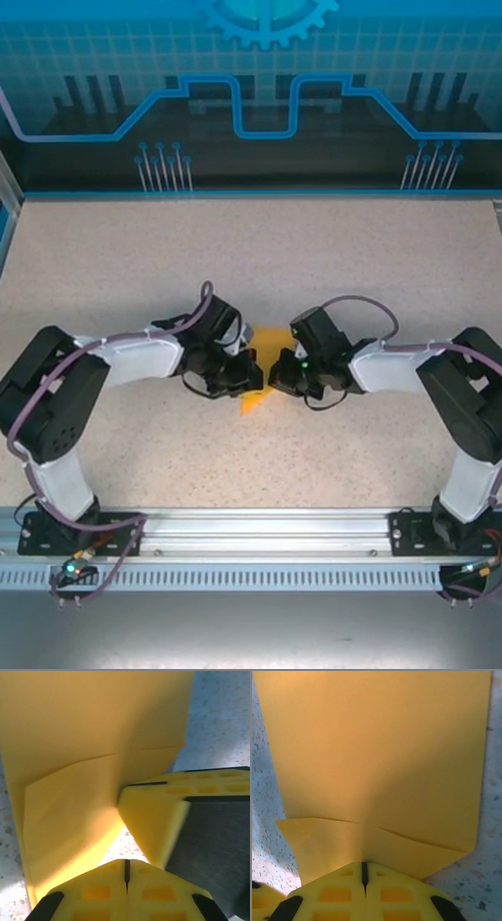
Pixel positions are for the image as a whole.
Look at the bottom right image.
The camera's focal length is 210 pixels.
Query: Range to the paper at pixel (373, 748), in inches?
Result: Around 3.0 inches.
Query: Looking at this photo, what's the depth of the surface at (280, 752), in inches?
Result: Around 4.3 inches.
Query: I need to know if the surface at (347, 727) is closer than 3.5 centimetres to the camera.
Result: No.
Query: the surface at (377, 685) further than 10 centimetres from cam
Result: No.
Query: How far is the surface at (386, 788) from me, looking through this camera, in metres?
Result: Around 0.077 metres.
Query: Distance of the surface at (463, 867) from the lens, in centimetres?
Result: Around 6.8 centimetres.
